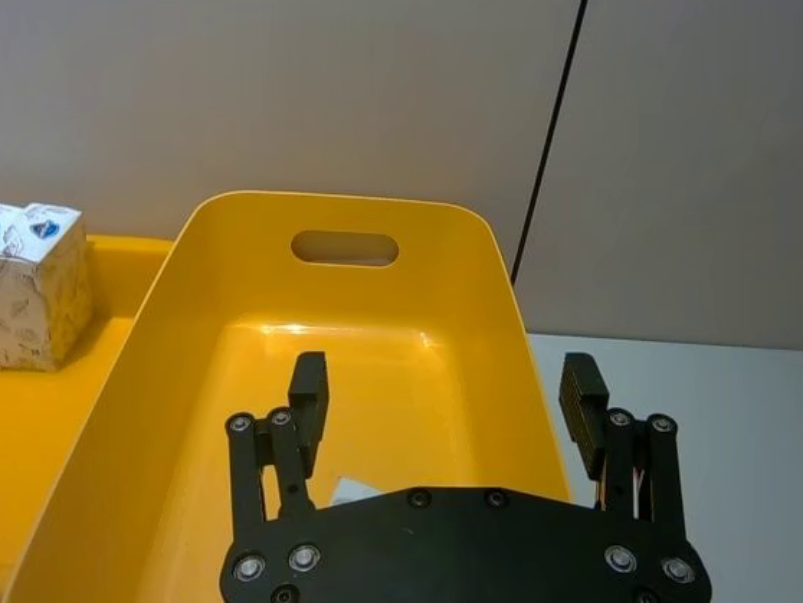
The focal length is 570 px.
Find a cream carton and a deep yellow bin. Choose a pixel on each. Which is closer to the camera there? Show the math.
Cream carton: at (36, 278), depth: about 34.2 cm
Deep yellow bin: at (419, 333), depth: about 46.2 cm
Depths: 34.2 < 46.2
Closer to the camera: cream carton
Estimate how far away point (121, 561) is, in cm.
25.9
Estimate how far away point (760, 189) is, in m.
0.408
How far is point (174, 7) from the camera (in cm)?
33.3
